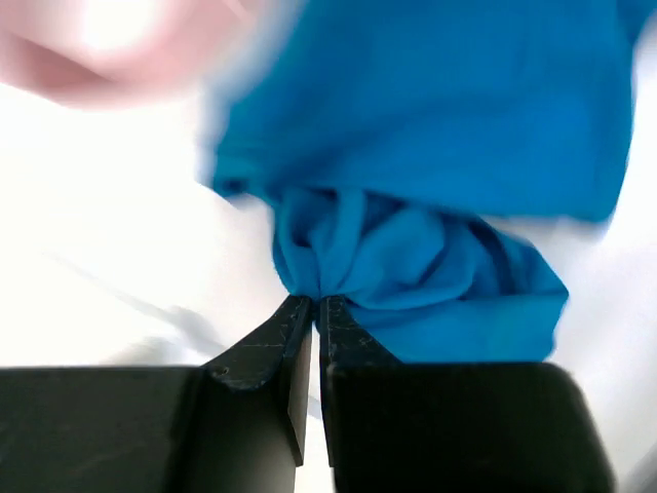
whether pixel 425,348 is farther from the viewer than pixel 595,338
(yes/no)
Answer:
no
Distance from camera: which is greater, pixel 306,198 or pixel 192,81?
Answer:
pixel 192,81
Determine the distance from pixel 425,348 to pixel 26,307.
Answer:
~43 cm
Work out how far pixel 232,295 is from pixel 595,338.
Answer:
~26 cm
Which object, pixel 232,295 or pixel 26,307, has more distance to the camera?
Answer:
pixel 26,307
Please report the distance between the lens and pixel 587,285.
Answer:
~24 cm
